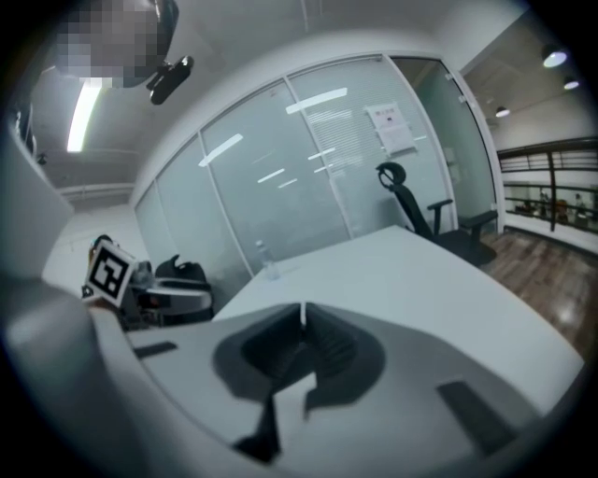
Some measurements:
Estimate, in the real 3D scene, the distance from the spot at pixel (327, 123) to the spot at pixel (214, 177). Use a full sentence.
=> distance from the spot at pixel (327, 123) to the spot at pixel (214, 177) is roughly 121.6 centimeters
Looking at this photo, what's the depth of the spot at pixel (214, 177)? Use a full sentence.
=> The camera sees the spot at pixel (214, 177) at a depth of 127.1 centimeters.
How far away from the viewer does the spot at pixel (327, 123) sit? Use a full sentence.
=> From the viewpoint of this photo, the spot at pixel (327, 123) is 100.0 centimeters away.
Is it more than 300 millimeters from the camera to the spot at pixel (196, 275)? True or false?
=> true
